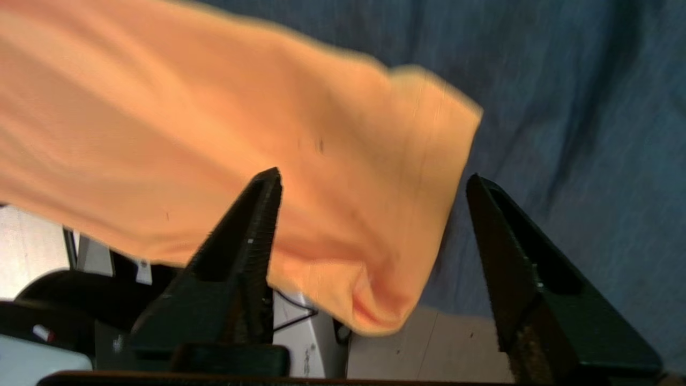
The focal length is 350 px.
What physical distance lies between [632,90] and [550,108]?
2.8 cm

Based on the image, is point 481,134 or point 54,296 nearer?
point 481,134

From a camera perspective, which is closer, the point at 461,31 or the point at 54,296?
the point at 461,31

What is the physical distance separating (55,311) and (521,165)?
46.2 centimetres

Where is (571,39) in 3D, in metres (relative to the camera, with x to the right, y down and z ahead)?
(0.082, -0.056, 0.126)

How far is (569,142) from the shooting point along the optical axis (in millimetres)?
137

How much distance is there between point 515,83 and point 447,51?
1.15 inches

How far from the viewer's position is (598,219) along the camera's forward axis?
0.481 ft

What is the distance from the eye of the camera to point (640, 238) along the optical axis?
0.483 feet

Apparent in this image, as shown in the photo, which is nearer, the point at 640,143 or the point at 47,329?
the point at 640,143

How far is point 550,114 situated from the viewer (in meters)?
0.136

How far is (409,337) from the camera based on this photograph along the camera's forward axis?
93.9cm

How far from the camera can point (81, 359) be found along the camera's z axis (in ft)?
1.035

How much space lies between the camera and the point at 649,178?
0.455 ft

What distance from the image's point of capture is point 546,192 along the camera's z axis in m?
0.147

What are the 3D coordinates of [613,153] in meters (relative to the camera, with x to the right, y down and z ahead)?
(0.106, -0.016, 0.136)

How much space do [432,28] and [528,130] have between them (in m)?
0.056

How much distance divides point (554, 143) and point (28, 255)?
5.008 ft

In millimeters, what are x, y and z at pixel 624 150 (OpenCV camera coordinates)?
(109, -17, 136)

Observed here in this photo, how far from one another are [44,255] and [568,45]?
58.12 inches

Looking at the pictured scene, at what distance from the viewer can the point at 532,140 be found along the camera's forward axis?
141mm
